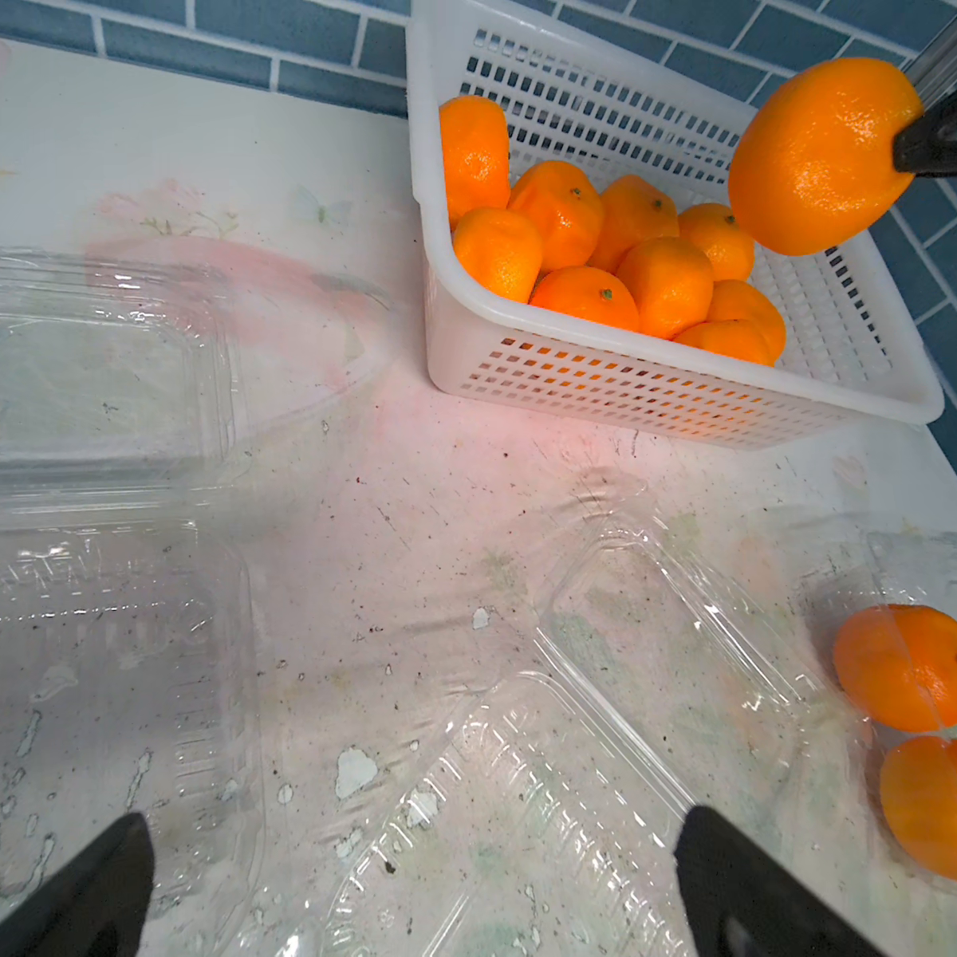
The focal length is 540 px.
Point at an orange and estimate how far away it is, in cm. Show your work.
Location: (813, 184)
Edges: (767, 102), (888, 208)
Apparent span = √((888 - 767)² + (208 - 102)²) = 161 px
Real span ≈ 7.1 cm
Depth = focal length × real span / apparent span = 540 × 7.1 / 161 = 23.8 cm
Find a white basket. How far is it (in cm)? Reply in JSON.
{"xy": [605, 111], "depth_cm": 41.0}
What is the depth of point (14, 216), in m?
0.30
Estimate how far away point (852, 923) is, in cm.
30.0
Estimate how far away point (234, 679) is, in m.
0.25
